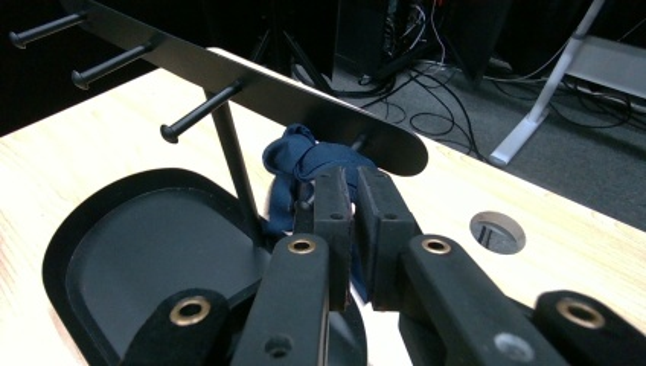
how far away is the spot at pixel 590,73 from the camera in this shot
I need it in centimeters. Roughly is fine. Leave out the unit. 122
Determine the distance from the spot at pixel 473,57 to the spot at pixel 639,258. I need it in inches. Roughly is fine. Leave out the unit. 52
